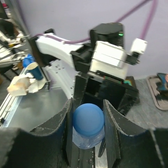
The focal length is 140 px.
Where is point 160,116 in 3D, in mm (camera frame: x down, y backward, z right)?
(153, -616, 357)

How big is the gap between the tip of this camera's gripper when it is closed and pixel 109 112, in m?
0.045

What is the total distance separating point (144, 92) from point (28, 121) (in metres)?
0.656

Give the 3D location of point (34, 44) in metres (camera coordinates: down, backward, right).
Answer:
(-0.134, -0.471, -0.167)

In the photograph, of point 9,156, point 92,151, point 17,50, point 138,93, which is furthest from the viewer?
point 17,50

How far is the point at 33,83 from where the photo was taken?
0.947 meters

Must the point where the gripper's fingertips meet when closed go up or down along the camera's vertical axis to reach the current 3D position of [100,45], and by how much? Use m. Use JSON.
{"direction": "up", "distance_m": 0.072}

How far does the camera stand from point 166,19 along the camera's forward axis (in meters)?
0.648

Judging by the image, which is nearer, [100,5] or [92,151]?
[92,151]

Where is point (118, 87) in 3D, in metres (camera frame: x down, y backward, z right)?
(0.005, -0.211, 0.054)

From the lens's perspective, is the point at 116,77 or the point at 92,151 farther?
the point at 92,151

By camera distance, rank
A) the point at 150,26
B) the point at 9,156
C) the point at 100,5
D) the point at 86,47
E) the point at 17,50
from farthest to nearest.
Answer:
1. the point at 17,50
2. the point at 150,26
3. the point at 100,5
4. the point at 86,47
5. the point at 9,156

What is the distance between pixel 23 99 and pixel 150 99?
30.06 inches

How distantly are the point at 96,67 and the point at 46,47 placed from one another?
0.280 meters

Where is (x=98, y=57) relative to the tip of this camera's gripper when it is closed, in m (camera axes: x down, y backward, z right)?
(-0.057, -0.037, 0.014)

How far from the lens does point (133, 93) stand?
0.665 feet

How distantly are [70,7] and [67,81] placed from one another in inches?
13.95

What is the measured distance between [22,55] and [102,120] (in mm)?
1371

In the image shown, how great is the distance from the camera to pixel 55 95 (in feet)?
2.835

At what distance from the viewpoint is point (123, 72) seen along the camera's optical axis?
0.683 feet

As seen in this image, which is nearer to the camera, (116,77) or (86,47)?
(116,77)

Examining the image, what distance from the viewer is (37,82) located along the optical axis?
0.957 metres

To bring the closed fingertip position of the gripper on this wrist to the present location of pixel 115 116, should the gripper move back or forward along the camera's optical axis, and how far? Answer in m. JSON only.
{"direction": "back", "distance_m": 0.053}

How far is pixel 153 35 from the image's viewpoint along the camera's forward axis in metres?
0.703

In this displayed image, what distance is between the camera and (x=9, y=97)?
936 millimetres

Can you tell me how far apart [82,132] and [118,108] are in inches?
6.16

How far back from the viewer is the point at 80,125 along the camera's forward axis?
0.084 metres
